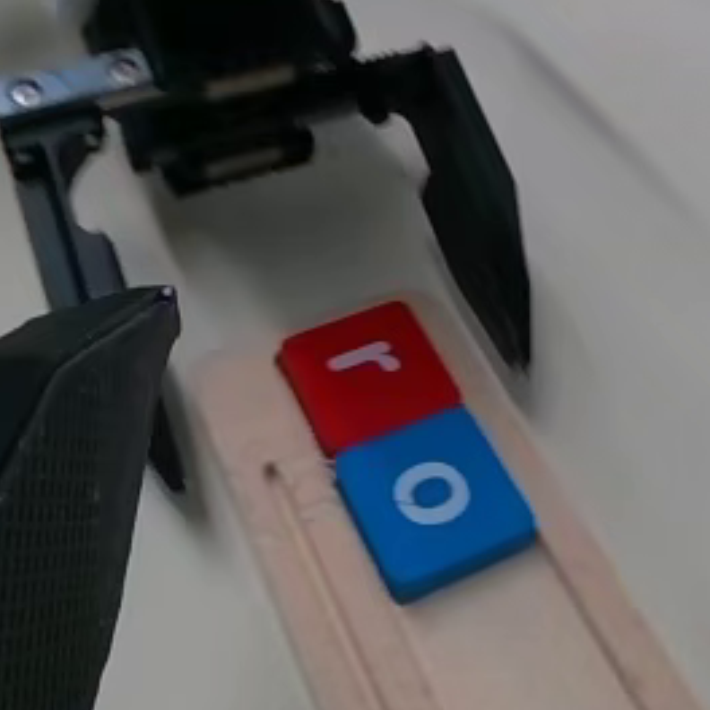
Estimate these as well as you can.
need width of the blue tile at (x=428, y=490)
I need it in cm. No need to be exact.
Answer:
3
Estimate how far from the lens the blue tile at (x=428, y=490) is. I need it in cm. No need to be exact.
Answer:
20
